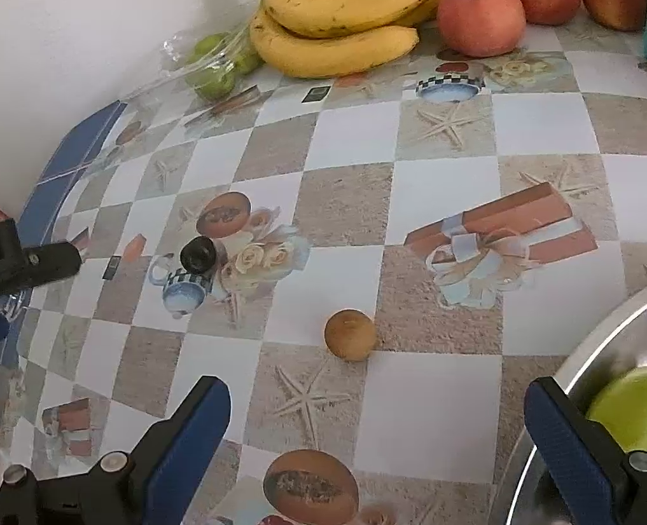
### Please tell me the depth of the point at <445, 271> as seen from the camera. I need it in inches.
7.8 in

### How far away from the viewer does the point at <462, 360> sit (inches)?
6.9 in

### Give the depth of the point at <48, 196> relative to the camera. I need it in inches.
20.9 in

### i need the depth for the point at <71, 77>
I need it in inches.
21.9 in

### Nearer to camera: the point at <383, 377>, or the point at <261, 95>?
the point at <383, 377>

### How far is the point at <462, 360> located from the point at <48, 196> (inches)?
26.0 in

### What's the range from the camera to the point at <478, 296> (inches)?
7.3 in

